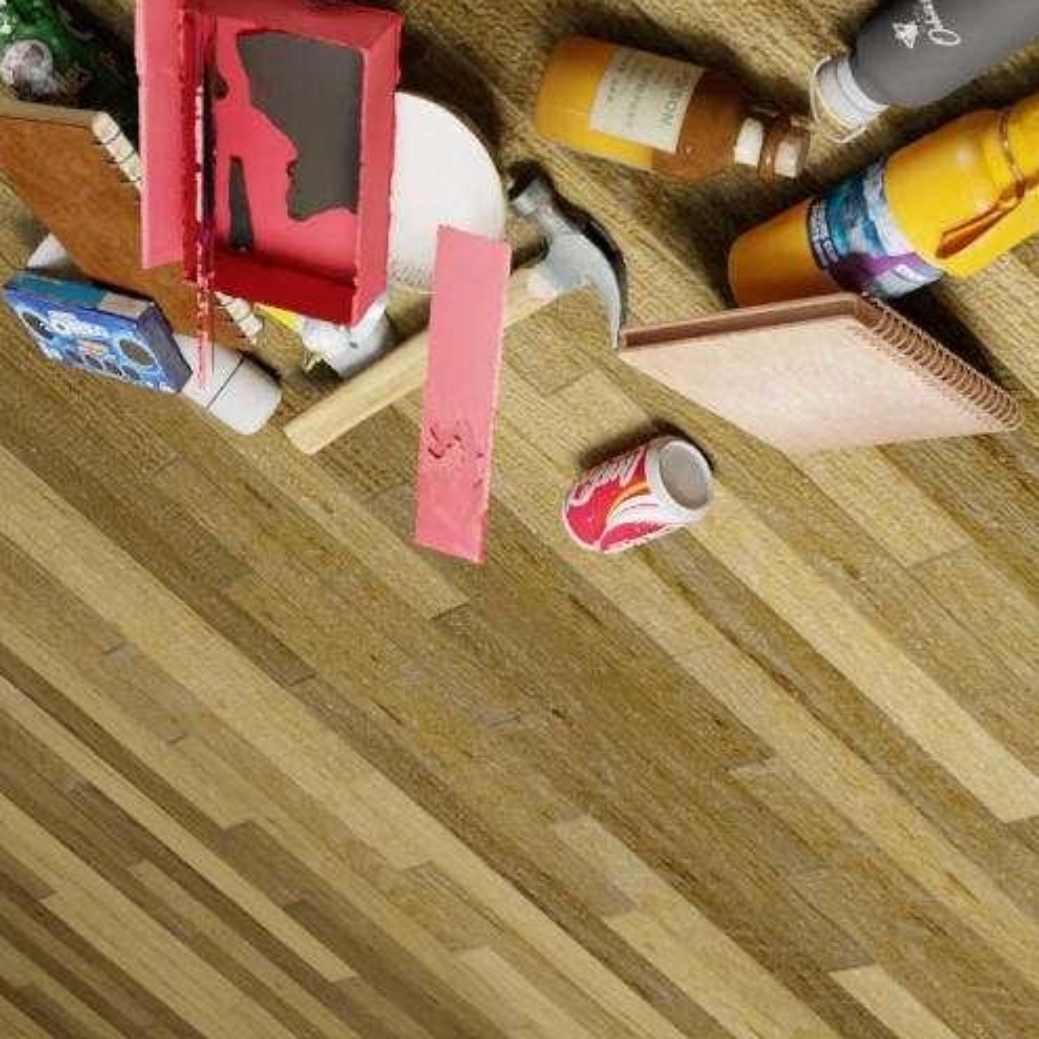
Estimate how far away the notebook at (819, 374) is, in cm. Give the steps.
Edges: (620, 356), (1017, 412)
True size parallel to the image plane ≈ 24.7 cm
Size in pixels = √((1017 - 620)² + (412 - 356)²) = 401 px
Focal length ≈ 1930 px
Depth = focal length · true size / size in pixels = 1930 · 24.7 / 401 = 118.9 cm
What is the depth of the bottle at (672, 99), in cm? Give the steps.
Edges: (541, 80), (806, 155)
True size parallel to the image plane ≈ 16.3 cm
Size in pixels = √((806 - 541)² + (155 - 80)²) = 275 px
Depth = focal length · true size / size in pixels = 1930 · 16.3 / 275 = 114.4 cm
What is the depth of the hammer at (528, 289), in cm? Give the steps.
Edges: (555, 189), (304, 455)
True size parallel to the image plane ≈ 26.0 cm
Size in pixels = √((555 - 304)² + (455 - 189)²) = 366 px
Depth = focal length · true size / size in pixels = 1930 · 26.0 / 366 = 137.1 cm
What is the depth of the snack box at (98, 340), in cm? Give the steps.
Edges: (10, 307), (184, 355)
True size parallel to the image plane ≈ 13.8 cm
Size in pixels = √((184 - 10)² + (355 - 307)²) = 180 px
Depth = focal length · true size / size in pixels = 1930 · 13.8 / 180 = 148.0 cm
